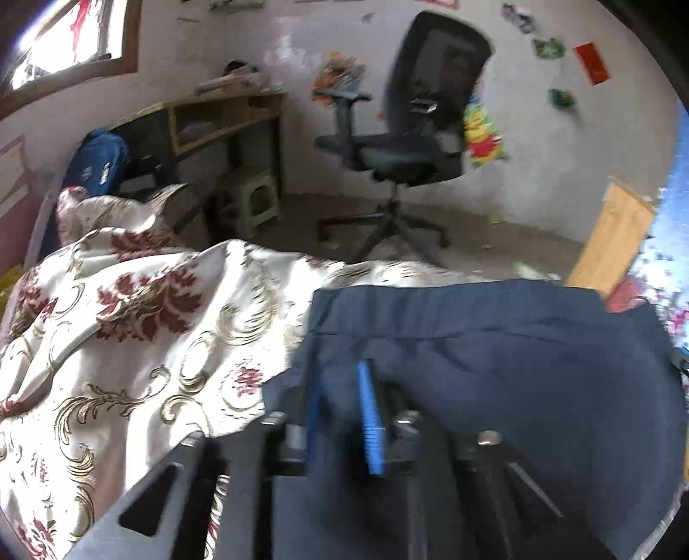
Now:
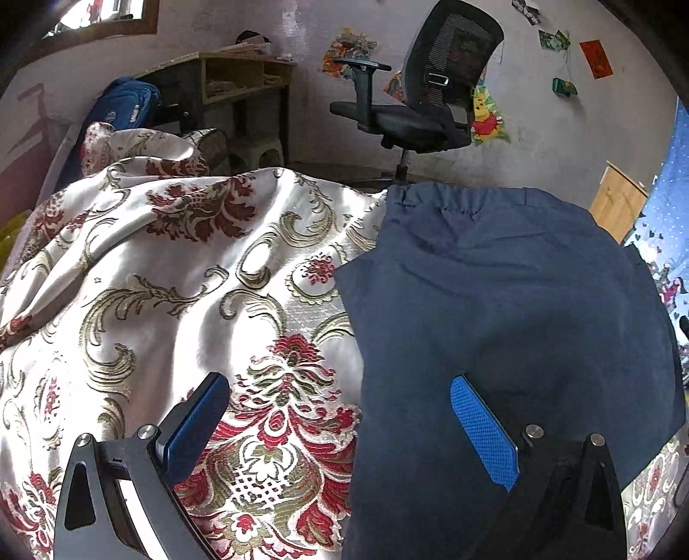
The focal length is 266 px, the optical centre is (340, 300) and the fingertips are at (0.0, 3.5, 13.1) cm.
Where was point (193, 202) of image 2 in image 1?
[132, 306]
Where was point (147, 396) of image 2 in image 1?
[108, 487]
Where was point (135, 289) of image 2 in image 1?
[89, 397]
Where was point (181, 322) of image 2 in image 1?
[130, 424]
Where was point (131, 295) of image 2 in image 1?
[87, 402]
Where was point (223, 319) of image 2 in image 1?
[164, 424]
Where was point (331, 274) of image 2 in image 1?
[259, 384]
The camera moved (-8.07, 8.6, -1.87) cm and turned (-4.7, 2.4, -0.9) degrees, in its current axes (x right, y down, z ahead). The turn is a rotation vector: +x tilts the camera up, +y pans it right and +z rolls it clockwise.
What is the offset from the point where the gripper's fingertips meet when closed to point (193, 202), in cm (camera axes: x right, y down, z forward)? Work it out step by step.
In image 1: (132, 306)
Lens distortion: too large to triangulate
Depth by eye ≈ 24.8 cm
Right of the camera ≈ -16.3 cm
Down from the camera ≈ -10.9 cm
Offset = (right, down, depth) - fingertips = (-16.3, -10.9, 24.8) - (0.0, 3.5, 13.1) = (-16.3, -14.4, 11.7) cm
If I closed now, would that point be between the fingertips? no
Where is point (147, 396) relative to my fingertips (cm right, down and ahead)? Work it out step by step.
In image 1: (108, 487)
Lens distortion: too large to triangulate
Depth by eye ≈ 14.3 cm
Right of the camera ≈ -13.7 cm
Down from the camera ≈ 6.8 cm
Offset = (right, down, depth) - fingertips = (-13.7, 6.8, 14.3) - (0.0, 3.5, 13.1) = (-13.7, 3.3, 1.2) cm
If I closed now, would that point be between the fingertips? no
